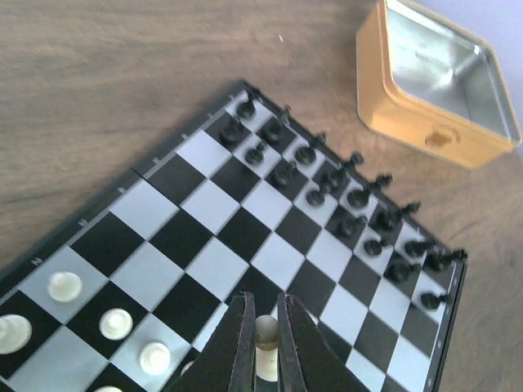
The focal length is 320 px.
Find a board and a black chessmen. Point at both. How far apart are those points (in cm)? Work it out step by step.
Board: at (194, 228), depth ≈ 22.2 cm
Black chessmen: at (306, 154), depth ≈ 27.5 cm
Gap in the image plane ≈ 10.2 cm
Depth gap = 27.5 - 22.2 = 5.3 cm
Total distance = √(gap in the image plane² + depth gap²) = √(10.2² + 5.3²) = 11.5 cm
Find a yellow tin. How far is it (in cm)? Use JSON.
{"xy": [433, 93], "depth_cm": 44.8}
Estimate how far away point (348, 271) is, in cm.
25.2
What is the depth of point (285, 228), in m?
0.248
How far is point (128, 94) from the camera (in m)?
0.268
